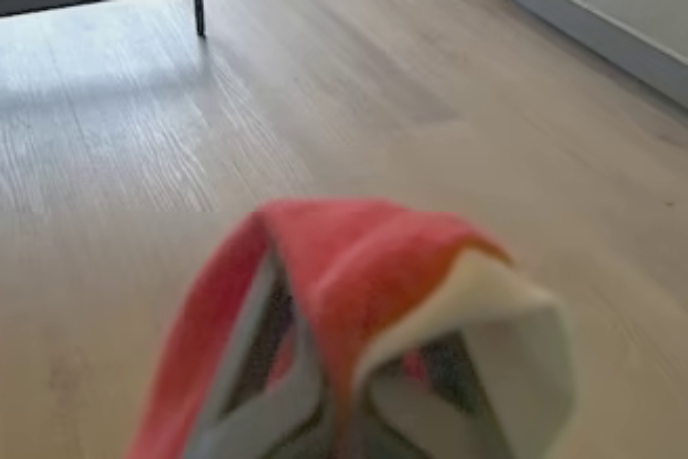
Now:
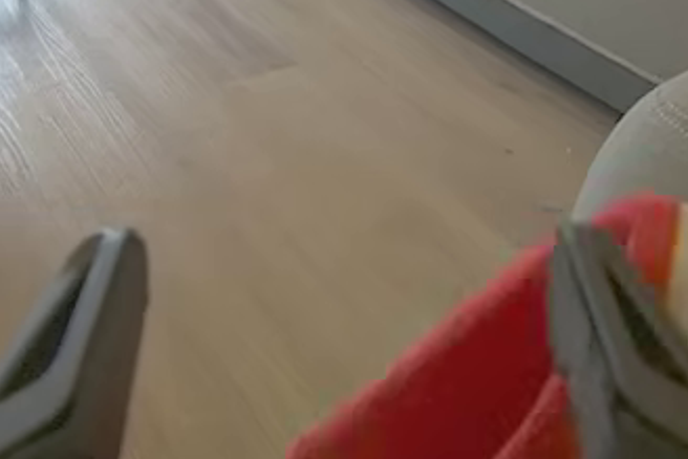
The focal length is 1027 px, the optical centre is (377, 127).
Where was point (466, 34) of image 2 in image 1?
[628, 88]
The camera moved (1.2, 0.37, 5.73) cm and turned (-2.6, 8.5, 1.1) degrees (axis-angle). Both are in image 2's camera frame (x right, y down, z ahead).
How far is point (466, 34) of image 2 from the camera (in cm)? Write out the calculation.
In image 1: (628, 88)
Lens distortion: small
Without the rotation = (628, 88) rotated by (2.6, -8.5, -1.1) degrees = (470, 39)
Shift in y = 39 − 34 = 5 px, too small to triangulate
Estimated depth ≈ 160.3 cm
